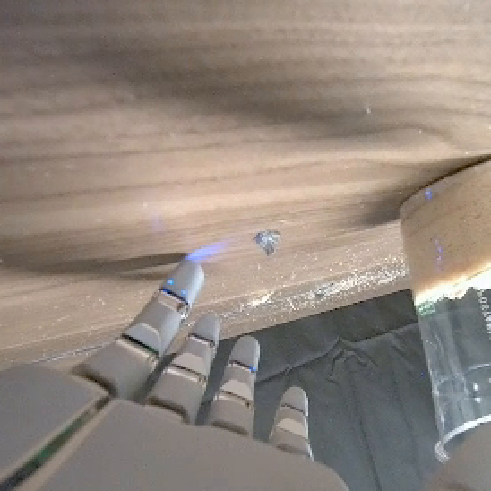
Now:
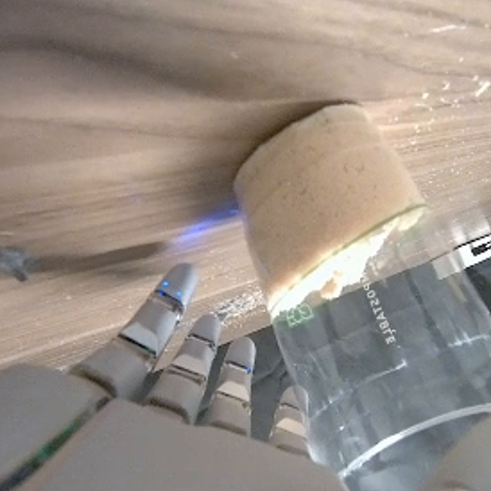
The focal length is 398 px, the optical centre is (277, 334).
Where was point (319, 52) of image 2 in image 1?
out of view
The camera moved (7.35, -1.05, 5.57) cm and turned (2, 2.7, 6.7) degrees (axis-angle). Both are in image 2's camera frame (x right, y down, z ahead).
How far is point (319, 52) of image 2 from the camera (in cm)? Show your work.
Match in image 1: out of view, so can't triangulate
Depth by eye ≈ 11.0 cm
